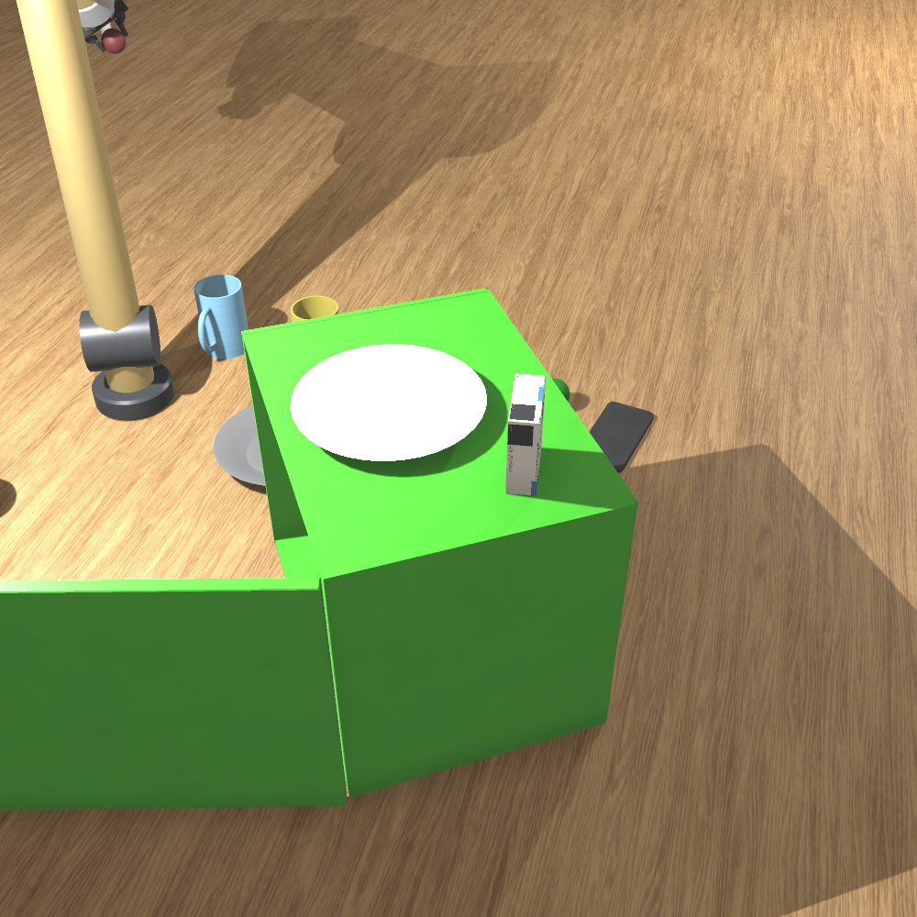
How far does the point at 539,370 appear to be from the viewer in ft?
3.598

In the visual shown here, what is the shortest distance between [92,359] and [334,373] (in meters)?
0.574

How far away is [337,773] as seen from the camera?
1.023 meters

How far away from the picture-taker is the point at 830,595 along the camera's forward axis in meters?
1.282

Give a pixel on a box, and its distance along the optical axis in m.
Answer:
(524, 434), 0.901 m

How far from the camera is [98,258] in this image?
1.420 meters

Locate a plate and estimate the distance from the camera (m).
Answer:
(388, 403), 1.046 m

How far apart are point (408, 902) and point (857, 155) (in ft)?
6.231

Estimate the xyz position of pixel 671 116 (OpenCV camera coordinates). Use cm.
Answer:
(49.2, -78.8, 243.4)

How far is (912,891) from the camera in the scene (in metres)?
0.992

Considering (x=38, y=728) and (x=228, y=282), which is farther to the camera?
(x=228, y=282)

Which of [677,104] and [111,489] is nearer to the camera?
[111,489]

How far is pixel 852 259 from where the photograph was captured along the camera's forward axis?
6.302ft

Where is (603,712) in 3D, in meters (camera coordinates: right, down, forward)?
(0.155, 0.271, 1.126)

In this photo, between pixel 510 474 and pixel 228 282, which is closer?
pixel 510 474

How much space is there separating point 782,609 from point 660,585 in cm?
14.6

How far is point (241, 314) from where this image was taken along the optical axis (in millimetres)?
1649

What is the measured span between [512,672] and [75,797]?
449 mm

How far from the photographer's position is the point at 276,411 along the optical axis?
1042 millimetres
